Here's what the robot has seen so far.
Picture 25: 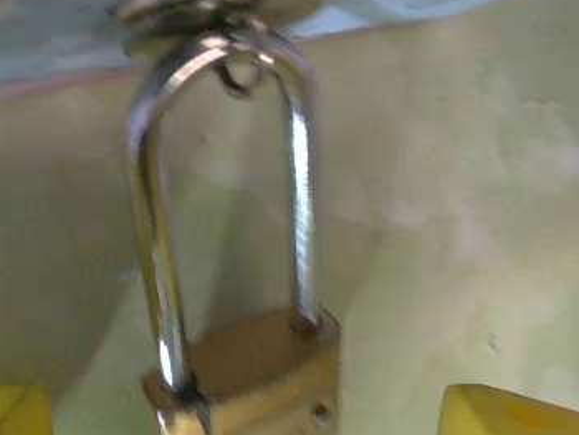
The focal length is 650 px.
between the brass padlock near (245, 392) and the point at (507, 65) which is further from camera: the point at (507, 65)
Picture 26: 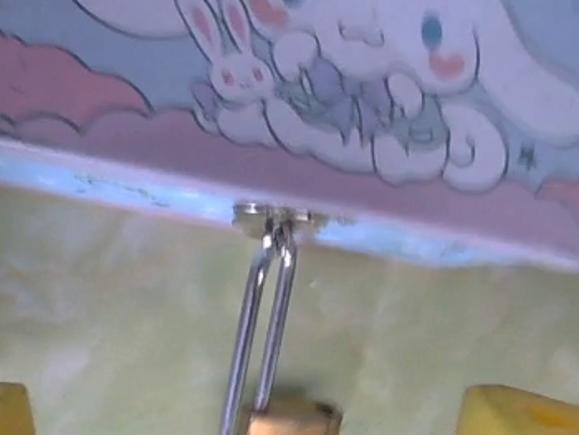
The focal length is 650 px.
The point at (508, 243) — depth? 15.3 centimeters
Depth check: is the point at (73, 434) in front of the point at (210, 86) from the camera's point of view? no
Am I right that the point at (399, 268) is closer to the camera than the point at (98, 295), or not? no
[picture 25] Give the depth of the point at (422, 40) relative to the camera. 13.5 centimeters
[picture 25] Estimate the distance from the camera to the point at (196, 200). 11.0 centimeters
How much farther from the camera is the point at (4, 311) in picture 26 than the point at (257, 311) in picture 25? 6.1 centimeters
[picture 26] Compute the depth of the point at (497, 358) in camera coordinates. 23.8 centimeters
